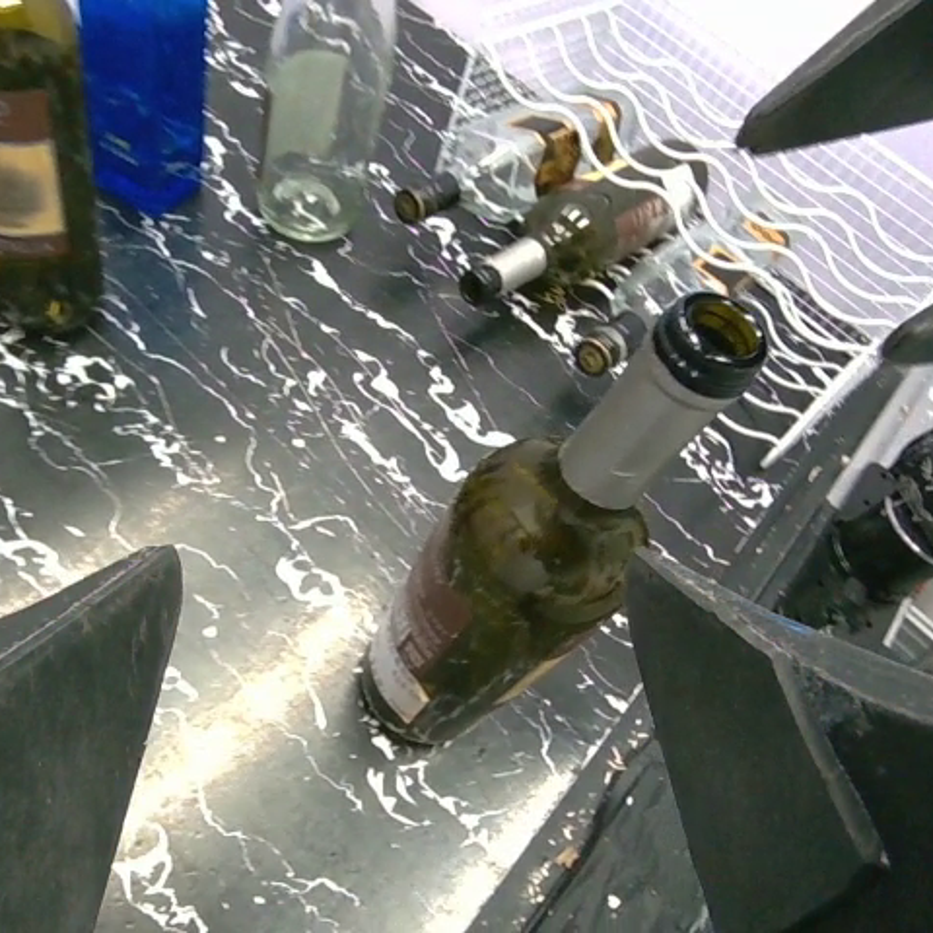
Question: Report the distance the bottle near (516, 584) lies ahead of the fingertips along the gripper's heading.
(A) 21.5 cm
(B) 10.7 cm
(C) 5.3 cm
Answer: (C) 5.3 cm

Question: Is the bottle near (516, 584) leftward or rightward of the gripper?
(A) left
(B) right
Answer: (B) right

